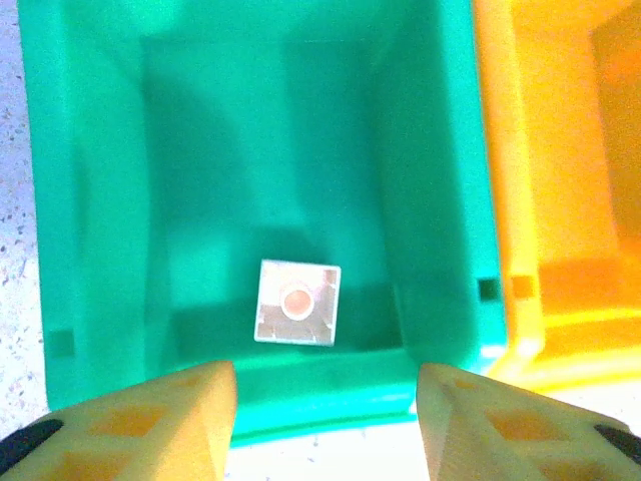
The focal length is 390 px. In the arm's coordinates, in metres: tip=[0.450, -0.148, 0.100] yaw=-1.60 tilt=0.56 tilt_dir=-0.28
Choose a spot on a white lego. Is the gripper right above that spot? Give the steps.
White lego: pixel (297, 302)
Going straight down, the gripper lands at: (302, 336)
Offset right in the picture ≈ -0.002 m
Offset up in the picture ≈ 0.014 m
Picture right, in the arm's axes = (cos(yaw), sin(yaw)) = (cos(-1.60), sin(-1.60)) = (-0.029, -1.000)
Picture up, in the arm's axes = (-sin(yaw), cos(yaw)) = (1.000, -0.029)
Move = offset right × picture right + offset up × picture up = -0.002 × (-0.029, -1.000) + 0.014 × (1.000, -0.029) = (0.014, 0.002) m
Target = tip + move = (0.450, -0.148) + (0.014, 0.002) = (0.464, -0.146) m
Length of the move = √(0.014² + 0.002²) = 0.014 m
Lined up (within 0.02 m)? 0.014 < 0.02, so yes
